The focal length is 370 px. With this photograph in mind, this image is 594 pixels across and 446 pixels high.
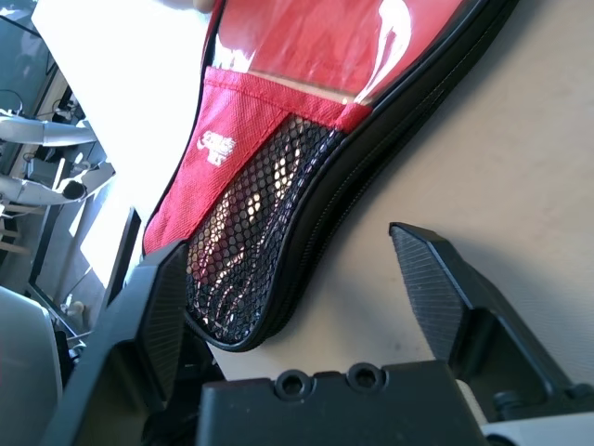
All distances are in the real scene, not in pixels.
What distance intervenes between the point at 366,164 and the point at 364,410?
11.5cm

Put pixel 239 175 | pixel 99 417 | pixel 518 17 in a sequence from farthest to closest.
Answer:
pixel 239 175 → pixel 518 17 → pixel 99 417

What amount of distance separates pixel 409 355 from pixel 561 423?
0.086 metres

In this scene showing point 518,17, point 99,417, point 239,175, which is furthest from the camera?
point 239,175

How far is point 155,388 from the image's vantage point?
0.279 feet

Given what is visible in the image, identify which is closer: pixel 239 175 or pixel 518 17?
pixel 518 17

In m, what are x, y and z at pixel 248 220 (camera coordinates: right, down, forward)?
(-0.021, -0.001, 0.179)

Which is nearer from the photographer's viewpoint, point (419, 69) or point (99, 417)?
point (99, 417)

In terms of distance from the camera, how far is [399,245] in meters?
0.124

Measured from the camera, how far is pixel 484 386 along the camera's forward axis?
8.2cm

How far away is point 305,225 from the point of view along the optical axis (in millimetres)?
160

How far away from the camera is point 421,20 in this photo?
5.51 inches

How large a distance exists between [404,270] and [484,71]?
8.5 centimetres

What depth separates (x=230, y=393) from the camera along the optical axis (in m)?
0.060

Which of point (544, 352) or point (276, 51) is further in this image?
point (276, 51)

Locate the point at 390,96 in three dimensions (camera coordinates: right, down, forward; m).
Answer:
(0.039, -0.049, 0.142)

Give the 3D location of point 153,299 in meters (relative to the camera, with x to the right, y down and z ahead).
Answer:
(-0.033, 0.019, 0.088)

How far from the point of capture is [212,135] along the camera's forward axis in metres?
0.207

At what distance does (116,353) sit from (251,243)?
0.103 metres

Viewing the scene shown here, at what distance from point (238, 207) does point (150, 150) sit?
0.461ft

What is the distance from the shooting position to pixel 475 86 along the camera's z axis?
0.460 feet

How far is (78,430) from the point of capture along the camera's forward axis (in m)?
0.062
